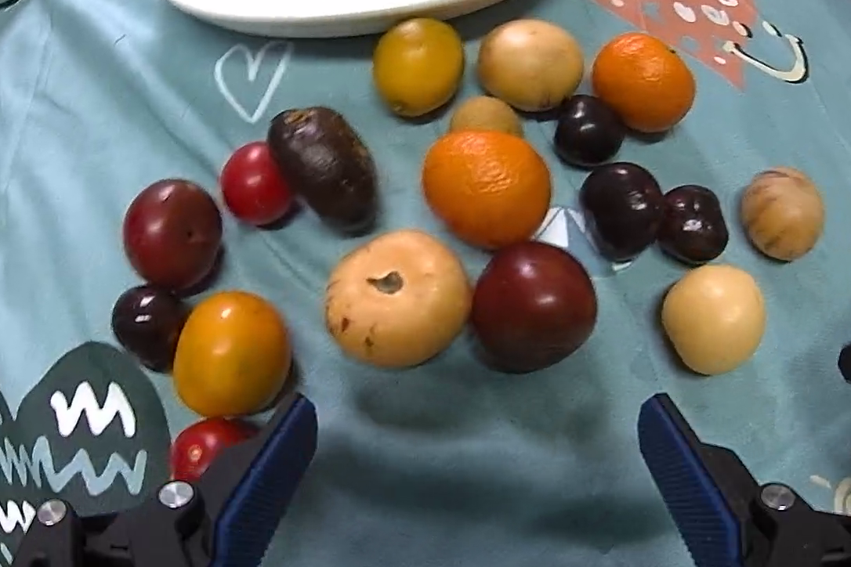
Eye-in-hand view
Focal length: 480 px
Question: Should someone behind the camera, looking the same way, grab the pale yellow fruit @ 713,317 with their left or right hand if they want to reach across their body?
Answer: left

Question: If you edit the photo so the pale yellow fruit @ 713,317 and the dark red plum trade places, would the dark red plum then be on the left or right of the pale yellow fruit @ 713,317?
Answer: right

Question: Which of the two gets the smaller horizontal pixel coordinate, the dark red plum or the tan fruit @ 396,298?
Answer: the tan fruit

